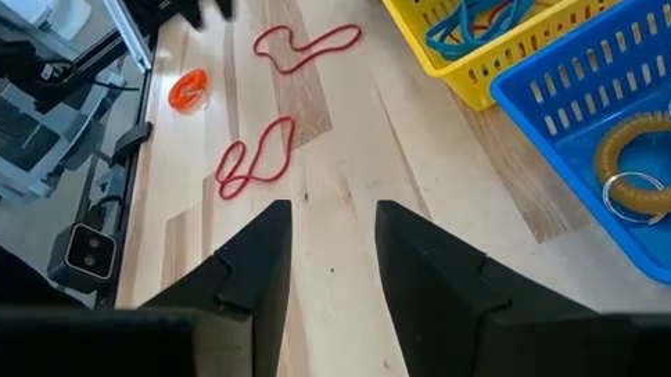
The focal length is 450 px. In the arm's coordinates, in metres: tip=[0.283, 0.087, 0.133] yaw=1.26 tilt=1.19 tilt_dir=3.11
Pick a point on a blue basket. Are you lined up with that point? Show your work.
Blue basket: pixel (621, 68)
Spot straight below the gripper: (505, 371)
Offset right in the picture: about 0.098 m
Offset up in the picture: about 0.116 m
Picture right, in the arm's axes = (cos(yaw), sin(yaw)) = (cos(1.26), sin(1.26)) = (0.306, 0.952)
Picture up, in the arm's axes = (-sin(yaw), cos(yaw)) = (-0.952, 0.306)
Move = offset right * picture right + offset up * picture up = 0.098 * (0.306, 0.952) + 0.116 * (-0.952, 0.306) = (-0.080, 0.129) m
Target = tip + move = (0.283, 0.087) + (-0.080, 0.129) = (0.203, 0.216) m
Length of the move = sqrt((-0.080)^2 + 0.129^2) = 0.152 m
Lined up (within 0.02 m)? 0.152 >= 0.02, so no
